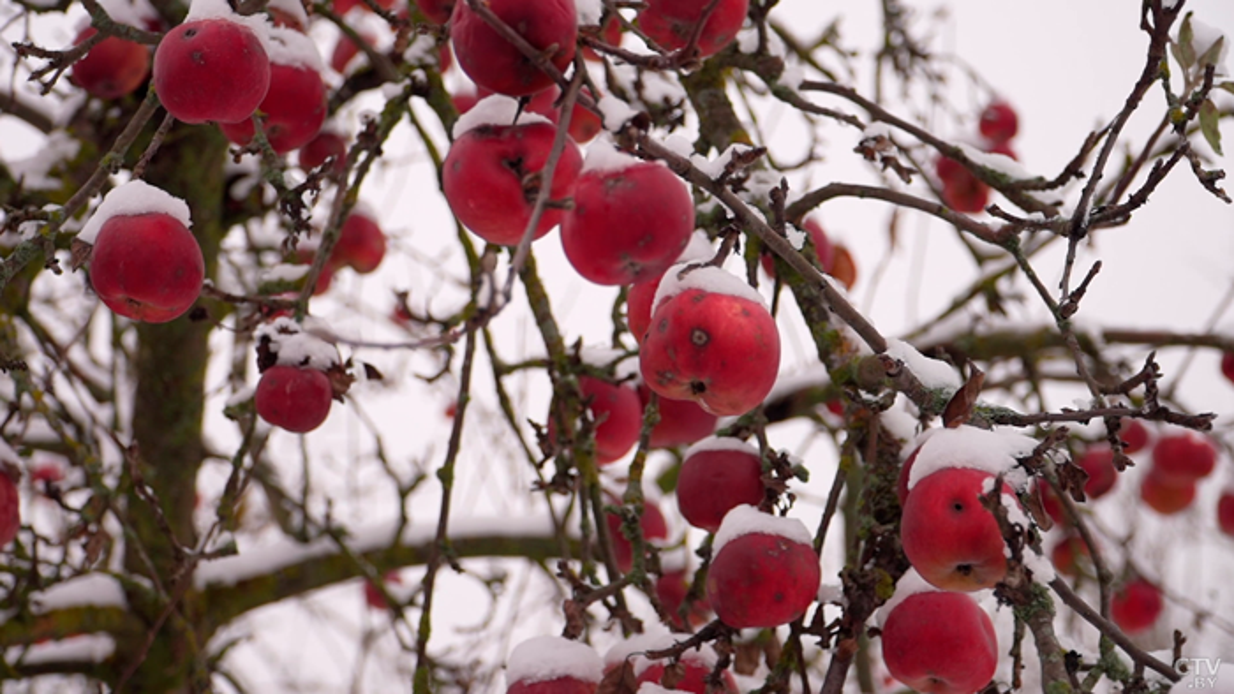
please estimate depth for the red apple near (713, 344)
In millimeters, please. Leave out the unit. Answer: 628
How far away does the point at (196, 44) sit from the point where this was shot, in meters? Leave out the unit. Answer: 0.665
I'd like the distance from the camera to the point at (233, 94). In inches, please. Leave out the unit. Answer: 26.8
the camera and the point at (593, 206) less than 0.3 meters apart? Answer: no
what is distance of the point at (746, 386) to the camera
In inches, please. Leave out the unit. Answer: 25.3
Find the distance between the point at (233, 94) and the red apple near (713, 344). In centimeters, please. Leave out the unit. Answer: 27.5
